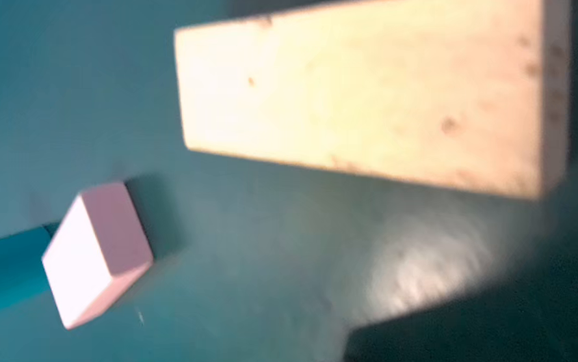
Input: From this vantage point, how far off is point (199, 221)? In inches, please. No need to be exact.
Output: Roughly 5 inches
Input: Point (64, 161) vs point (236, 185): is the first one nearer the camera? Yes or no?
Output: No
Input: Distance from point (93, 307) to point (236, 185)? In inches, please. No need to be exact.
Output: Roughly 4 inches
